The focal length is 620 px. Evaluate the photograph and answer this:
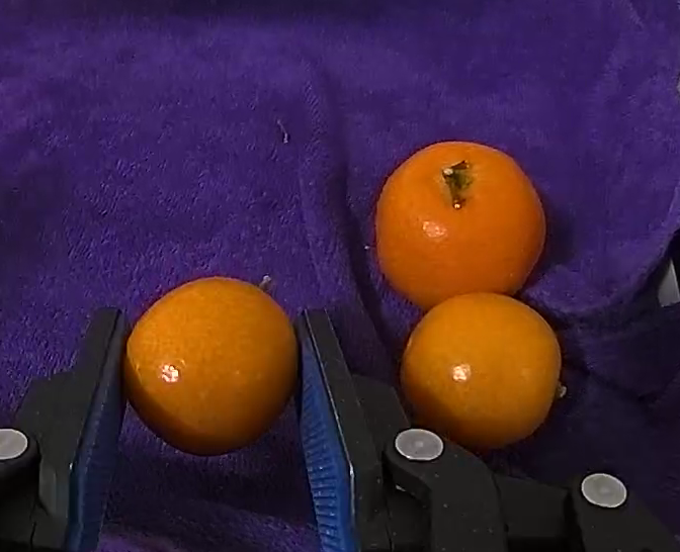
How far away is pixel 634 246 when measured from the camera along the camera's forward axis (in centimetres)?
14.4

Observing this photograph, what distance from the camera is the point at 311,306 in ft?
0.53

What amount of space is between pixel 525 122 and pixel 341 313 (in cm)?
9.8

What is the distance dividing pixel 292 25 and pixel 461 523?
206mm

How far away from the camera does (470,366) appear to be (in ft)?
0.40

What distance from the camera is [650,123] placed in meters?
0.16

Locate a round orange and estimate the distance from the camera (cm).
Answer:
(213, 364), 10.2 cm

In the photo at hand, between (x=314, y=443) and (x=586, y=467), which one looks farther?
(x=586, y=467)

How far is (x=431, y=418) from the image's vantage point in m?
0.13

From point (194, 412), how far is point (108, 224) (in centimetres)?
9.7

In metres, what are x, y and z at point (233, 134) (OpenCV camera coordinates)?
(-0.035, -0.046, 0.200)

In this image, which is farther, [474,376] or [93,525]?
[474,376]

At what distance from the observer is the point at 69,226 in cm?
17.7

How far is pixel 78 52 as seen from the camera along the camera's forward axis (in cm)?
23.4

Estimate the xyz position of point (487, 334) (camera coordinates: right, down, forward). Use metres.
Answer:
(0.030, 0.012, 0.124)

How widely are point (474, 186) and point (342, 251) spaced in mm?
44

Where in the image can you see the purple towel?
[198, 128]

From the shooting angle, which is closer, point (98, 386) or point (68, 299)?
point (98, 386)

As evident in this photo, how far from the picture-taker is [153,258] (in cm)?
17.1
